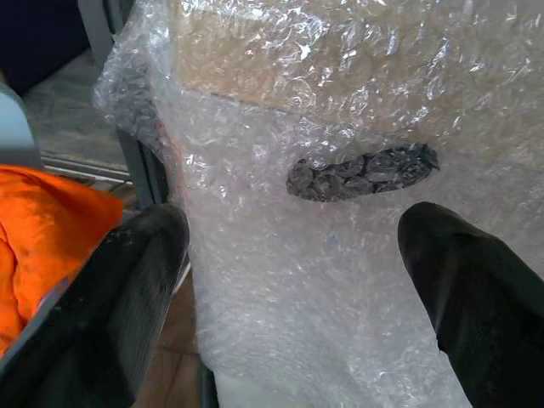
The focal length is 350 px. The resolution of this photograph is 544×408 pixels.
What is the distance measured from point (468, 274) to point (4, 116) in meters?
0.45

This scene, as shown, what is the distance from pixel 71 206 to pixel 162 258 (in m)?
0.33

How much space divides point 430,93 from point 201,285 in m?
0.20

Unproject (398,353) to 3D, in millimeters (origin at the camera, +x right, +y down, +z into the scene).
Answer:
(65, 80, 182)

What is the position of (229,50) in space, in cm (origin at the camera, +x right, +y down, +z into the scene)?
(-1.8, -5.9, 13.4)

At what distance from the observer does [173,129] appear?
169 millimetres

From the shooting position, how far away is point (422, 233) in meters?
0.09

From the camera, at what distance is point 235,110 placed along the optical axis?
0.15 meters

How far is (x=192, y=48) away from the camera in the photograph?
13.9cm

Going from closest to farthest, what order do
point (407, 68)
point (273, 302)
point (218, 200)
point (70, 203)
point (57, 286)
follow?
point (407, 68) → point (218, 200) → point (273, 302) → point (57, 286) → point (70, 203)

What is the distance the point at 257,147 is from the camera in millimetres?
154

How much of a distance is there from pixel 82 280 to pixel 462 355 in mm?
77

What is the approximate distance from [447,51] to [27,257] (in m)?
0.33

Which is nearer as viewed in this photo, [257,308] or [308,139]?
[308,139]

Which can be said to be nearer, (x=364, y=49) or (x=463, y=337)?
(x=463, y=337)

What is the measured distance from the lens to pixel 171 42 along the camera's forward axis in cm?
14.2

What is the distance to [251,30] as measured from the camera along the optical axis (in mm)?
127

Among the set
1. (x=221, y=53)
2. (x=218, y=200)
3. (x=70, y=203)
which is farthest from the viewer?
(x=70, y=203)

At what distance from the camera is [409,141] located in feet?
0.42

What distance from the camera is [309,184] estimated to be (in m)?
0.15

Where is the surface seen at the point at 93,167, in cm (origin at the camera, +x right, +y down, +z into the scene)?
(-55.1, -10.5, 103.7)

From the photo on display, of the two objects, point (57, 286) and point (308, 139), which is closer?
point (308, 139)

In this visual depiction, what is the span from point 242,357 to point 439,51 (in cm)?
27.4
